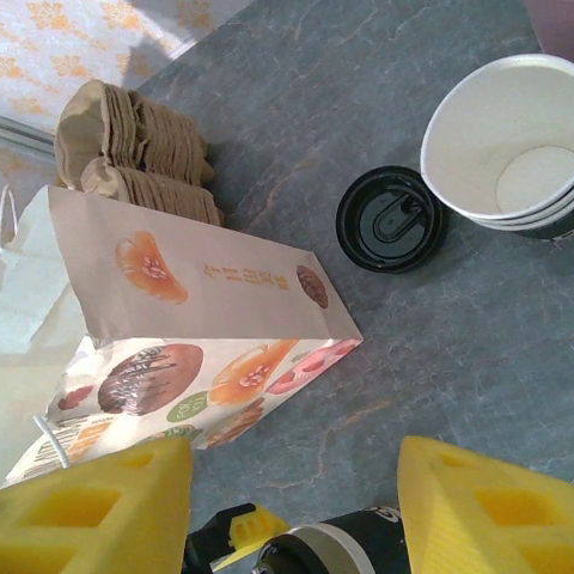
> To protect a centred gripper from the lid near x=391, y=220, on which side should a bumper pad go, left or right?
right
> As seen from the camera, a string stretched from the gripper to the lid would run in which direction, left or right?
right
